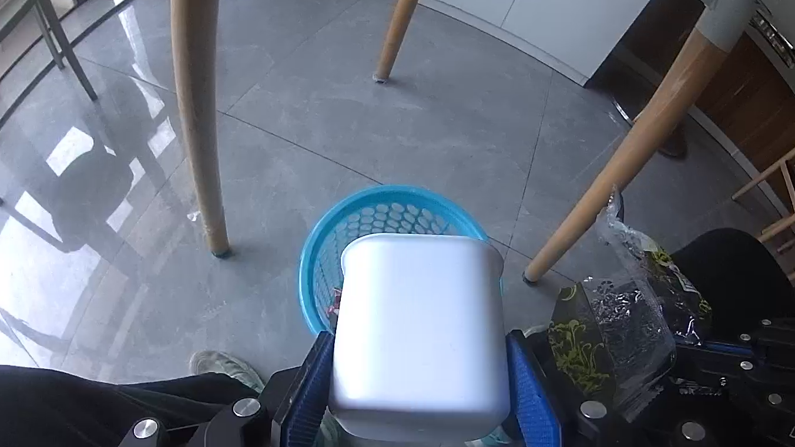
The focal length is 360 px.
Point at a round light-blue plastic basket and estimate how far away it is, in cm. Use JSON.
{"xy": [402, 209], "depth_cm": 53.7}
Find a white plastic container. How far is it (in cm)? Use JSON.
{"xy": [419, 355], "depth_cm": 10.5}
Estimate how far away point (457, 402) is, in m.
0.10
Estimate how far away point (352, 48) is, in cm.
98.0
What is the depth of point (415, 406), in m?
0.10
